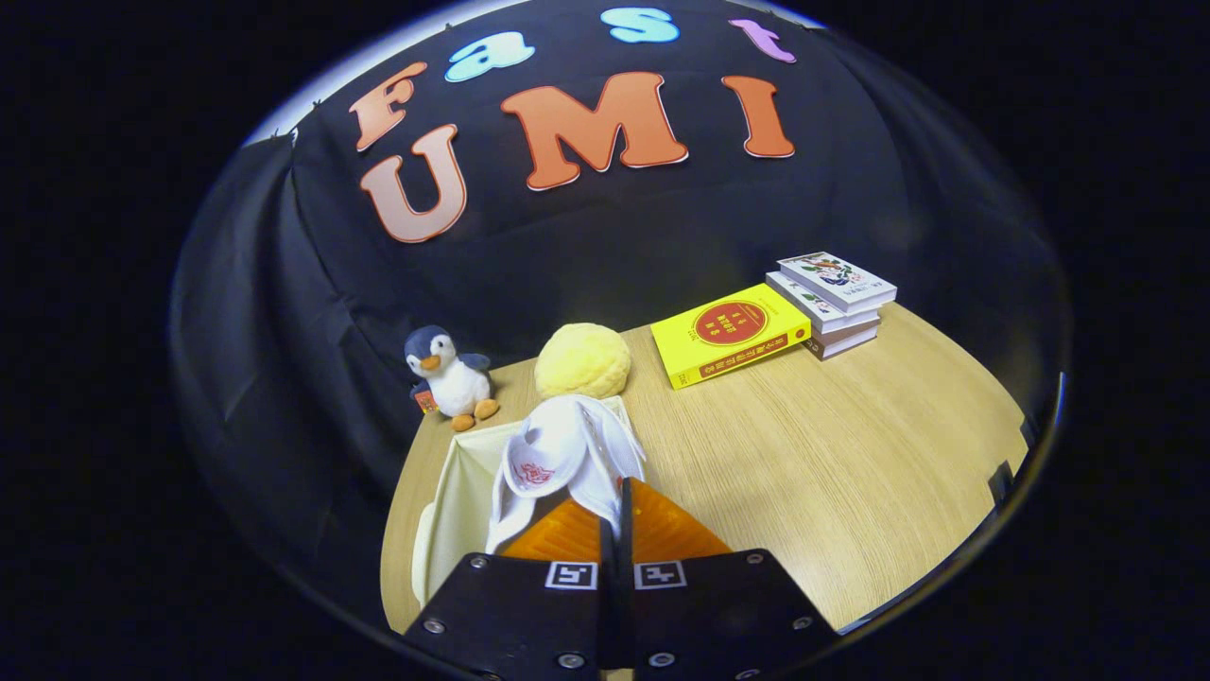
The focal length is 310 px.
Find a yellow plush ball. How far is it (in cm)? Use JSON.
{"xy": [582, 360], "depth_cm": 46.4}
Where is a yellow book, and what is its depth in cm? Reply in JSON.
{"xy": [731, 332], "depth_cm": 50.2}
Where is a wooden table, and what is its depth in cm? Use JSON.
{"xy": [852, 455], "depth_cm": 29.2}
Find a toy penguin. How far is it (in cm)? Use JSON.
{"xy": [448, 375], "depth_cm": 52.2}
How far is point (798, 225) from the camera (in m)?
0.641
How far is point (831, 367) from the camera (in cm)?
43.1
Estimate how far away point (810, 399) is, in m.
0.397
